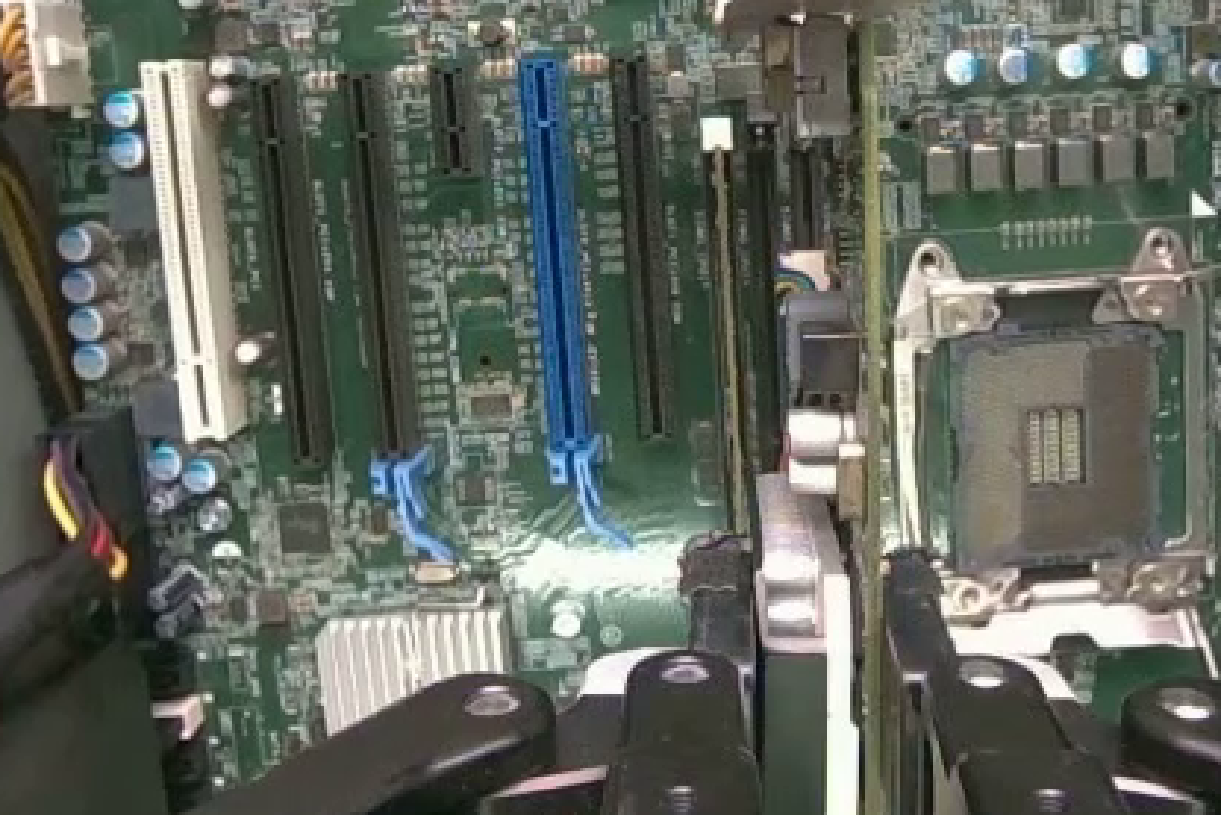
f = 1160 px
Input: How broad is the bare CPU socket at pixel (1040, 431)?
A. 0.03m
B. 0.05m
C. 0.07m
Output: B
